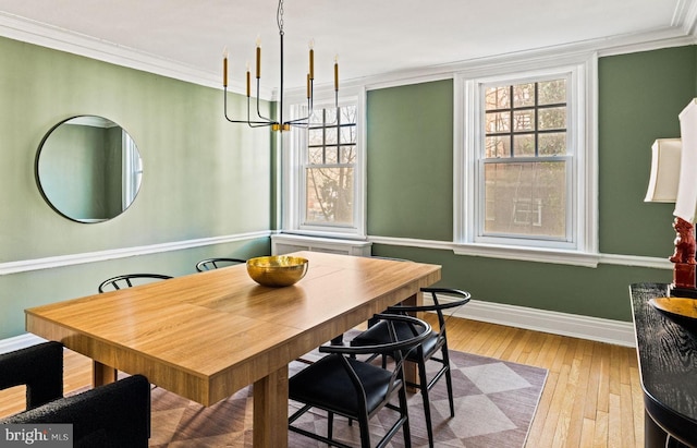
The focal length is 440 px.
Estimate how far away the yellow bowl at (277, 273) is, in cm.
228.1
